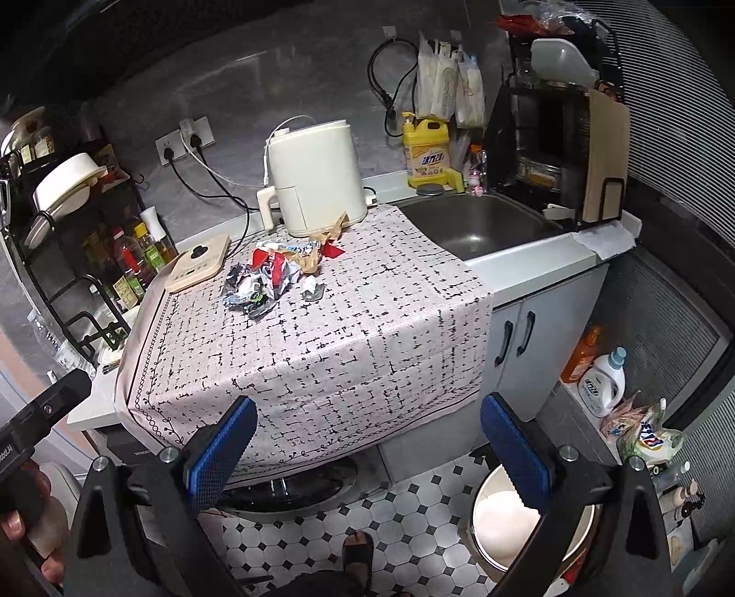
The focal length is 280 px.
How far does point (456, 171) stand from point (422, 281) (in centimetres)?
48.2

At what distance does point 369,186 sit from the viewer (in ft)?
2.670

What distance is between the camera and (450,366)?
477mm

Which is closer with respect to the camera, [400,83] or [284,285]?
[284,285]

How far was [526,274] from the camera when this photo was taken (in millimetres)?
423

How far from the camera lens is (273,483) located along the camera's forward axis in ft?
2.258

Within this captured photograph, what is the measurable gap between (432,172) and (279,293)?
59.9cm

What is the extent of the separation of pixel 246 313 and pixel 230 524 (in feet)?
3.663

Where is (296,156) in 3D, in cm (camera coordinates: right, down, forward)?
(-14.5, -32.5, 50.5)

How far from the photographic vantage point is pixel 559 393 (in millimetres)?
826

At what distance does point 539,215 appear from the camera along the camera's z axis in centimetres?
57.4

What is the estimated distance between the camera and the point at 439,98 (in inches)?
24.23

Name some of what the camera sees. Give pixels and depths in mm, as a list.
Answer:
- sink (477,225): 764 mm
- scrap (312,290): 460 mm
- bin (520,518): 454 mm
- yellow detergent bottle (426,153): 721 mm

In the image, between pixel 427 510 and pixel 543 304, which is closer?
pixel 543 304

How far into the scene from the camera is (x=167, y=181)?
0.606m

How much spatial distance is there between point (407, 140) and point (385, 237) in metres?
0.372

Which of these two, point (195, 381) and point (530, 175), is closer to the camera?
point (195, 381)

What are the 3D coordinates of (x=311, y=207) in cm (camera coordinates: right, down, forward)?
(-12.3, -23.6, 58.5)
